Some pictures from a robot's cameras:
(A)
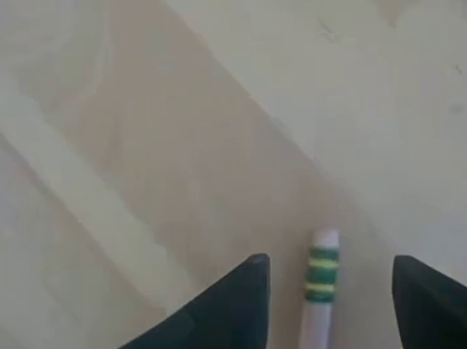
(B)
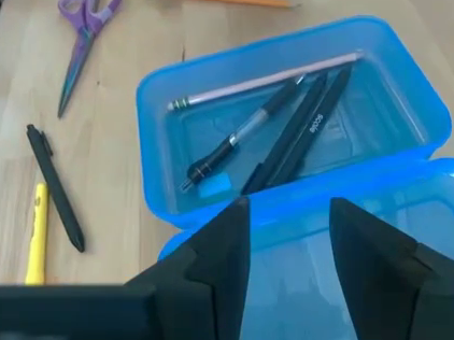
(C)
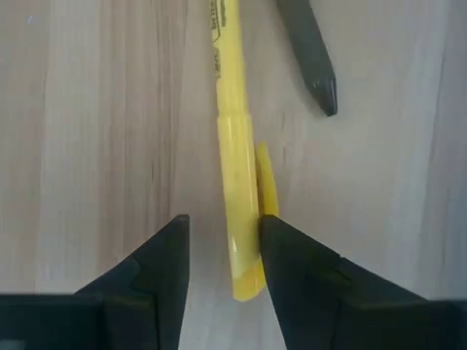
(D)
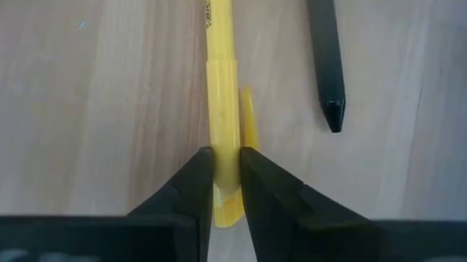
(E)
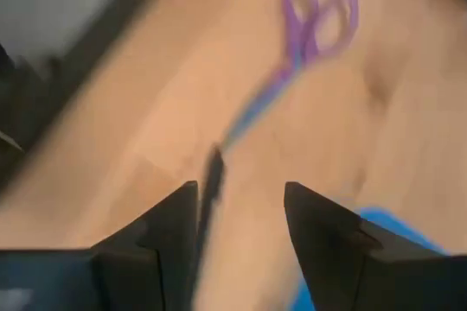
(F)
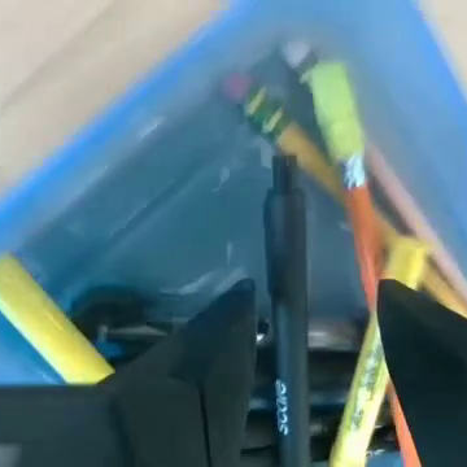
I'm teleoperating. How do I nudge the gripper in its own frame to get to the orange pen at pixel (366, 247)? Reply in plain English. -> 1.9 centimetres to the right, 0.8 centimetres up and 2.0 centimetres forward from the fingertips.
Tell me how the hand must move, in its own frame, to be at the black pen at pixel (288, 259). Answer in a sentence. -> It needs 0.4 centimetres to the left, 0.8 centimetres up and 1.1 centimetres forward.
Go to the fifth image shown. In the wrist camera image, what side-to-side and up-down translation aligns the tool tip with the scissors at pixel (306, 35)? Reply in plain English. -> 7.7 centimetres to the right and 6.9 centimetres up, then it's aligned.
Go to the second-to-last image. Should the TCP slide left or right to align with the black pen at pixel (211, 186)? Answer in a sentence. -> The answer is left.
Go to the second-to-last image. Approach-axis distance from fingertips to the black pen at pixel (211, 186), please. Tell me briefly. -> 9.3 centimetres.
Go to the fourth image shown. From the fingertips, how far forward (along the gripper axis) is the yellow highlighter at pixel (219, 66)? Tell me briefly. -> 0.6 centimetres along the approach axis.
